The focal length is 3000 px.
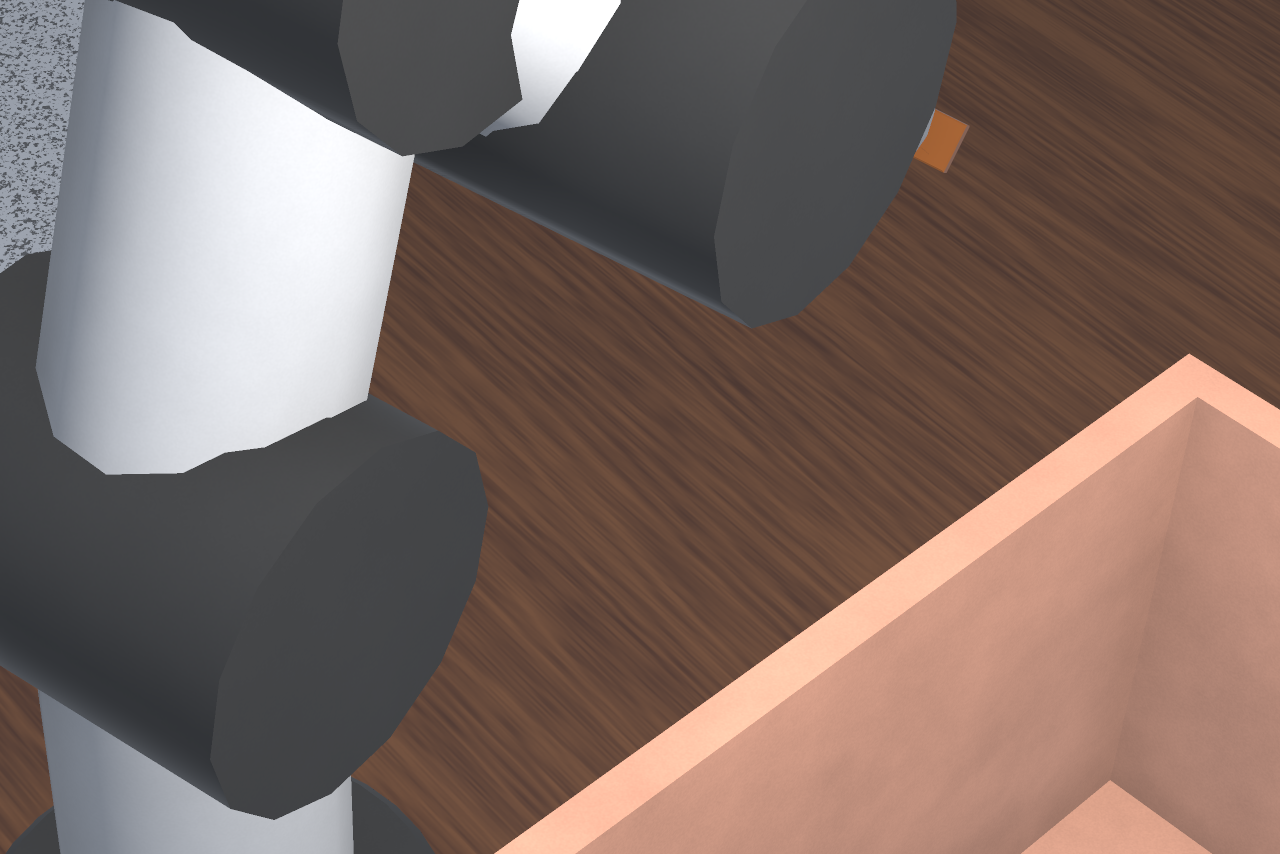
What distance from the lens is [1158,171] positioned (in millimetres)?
1212

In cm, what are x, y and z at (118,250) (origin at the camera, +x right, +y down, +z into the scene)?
(-12.0, -4.0, 68.8)

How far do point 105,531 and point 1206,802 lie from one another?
0.391 meters

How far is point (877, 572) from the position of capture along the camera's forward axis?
1037 mm

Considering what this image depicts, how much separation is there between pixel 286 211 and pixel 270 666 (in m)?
0.111

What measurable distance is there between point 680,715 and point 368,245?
12.84 inches

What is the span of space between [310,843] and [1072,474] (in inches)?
9.13

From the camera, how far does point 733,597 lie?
1.025 meters

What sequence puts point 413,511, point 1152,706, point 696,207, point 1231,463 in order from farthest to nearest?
point 1152,706 → point 1231,463 → point 413,511 → point 696,207

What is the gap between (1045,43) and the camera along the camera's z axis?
4.179 feet

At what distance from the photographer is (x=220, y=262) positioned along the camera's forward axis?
2.233 ft

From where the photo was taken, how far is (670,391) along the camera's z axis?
110.1 centimetres

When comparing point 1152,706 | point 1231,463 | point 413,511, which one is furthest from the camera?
point 1152,706

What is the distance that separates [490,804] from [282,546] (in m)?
0.279

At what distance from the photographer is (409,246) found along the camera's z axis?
45.52 inches

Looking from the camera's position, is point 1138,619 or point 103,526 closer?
point 103,526

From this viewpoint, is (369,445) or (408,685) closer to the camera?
(369,445)

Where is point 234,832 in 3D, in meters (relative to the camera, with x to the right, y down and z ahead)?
(-0.106, 0.106, 0.784)

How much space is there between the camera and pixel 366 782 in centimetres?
95.8

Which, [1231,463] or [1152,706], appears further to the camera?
[1152,706]

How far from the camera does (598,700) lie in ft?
3.241

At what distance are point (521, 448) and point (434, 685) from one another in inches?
4.66

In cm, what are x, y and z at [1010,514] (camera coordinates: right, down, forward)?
(10.1, 2.4, 81.6)
